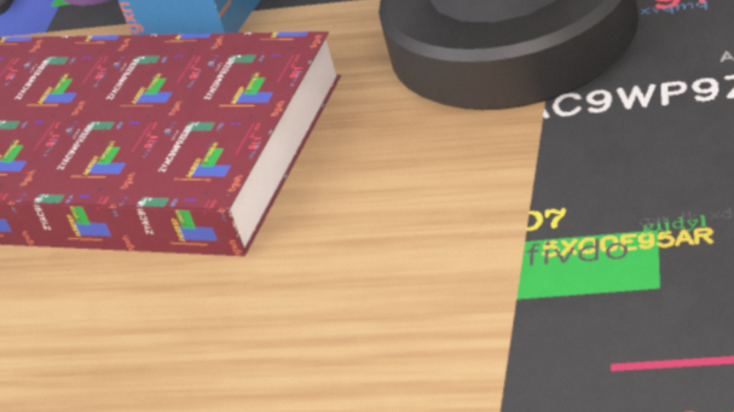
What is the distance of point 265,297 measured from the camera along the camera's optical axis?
631 mm

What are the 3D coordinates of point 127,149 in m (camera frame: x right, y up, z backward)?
(-0.113, 0.027, -0.693)

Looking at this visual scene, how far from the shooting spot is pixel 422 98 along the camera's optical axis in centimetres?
71.9

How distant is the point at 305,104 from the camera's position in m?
0.715

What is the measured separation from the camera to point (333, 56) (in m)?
0.766

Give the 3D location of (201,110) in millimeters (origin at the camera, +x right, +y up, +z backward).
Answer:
(-79, 46, -704)

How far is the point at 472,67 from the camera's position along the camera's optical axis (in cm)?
67.9

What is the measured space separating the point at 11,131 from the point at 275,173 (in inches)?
5.60

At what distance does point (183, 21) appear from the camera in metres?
0.798

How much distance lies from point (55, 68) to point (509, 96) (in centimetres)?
24.4

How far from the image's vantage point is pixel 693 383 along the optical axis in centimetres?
54.1

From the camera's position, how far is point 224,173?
66.1 cm
